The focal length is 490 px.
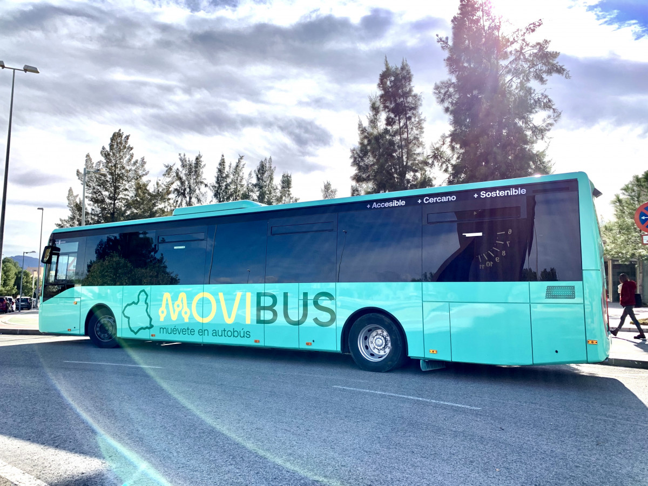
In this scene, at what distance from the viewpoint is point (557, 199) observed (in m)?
7.48

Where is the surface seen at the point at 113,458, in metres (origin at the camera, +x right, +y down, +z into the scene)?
(-1.80, 1.84, 4.19)

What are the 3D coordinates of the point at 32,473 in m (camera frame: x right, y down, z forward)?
(-2.29, 1.81, 3.86)

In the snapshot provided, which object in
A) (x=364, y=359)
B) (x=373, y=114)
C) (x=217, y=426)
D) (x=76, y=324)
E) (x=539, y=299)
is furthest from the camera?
(x=373, y=114)

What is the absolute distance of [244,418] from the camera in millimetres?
5430

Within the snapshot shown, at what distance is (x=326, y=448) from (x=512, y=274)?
15.0ft

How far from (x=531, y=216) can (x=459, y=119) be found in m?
19.8

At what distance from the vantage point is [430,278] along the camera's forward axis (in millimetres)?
8289

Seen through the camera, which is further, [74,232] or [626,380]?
[74,232]

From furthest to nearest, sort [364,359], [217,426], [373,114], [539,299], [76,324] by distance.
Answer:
[373,114], [76,324], [364,359], [539,299], [217,426]

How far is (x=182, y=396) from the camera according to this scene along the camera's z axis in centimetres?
655

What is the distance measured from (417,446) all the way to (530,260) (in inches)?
163

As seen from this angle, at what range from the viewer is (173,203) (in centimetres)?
4416

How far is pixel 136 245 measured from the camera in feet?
40.0

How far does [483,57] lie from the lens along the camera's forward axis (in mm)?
25906

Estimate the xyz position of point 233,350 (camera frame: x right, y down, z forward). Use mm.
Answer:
(-2278, 2697, 12266)

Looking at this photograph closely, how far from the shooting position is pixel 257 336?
33.1 feet

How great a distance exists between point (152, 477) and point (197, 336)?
24.0 feet

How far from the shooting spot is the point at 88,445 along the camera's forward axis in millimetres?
4535

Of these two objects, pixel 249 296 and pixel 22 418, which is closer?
pixel 22 418

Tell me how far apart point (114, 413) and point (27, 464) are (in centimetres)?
159

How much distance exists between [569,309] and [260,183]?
1653 inches

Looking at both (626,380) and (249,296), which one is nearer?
(626,380)
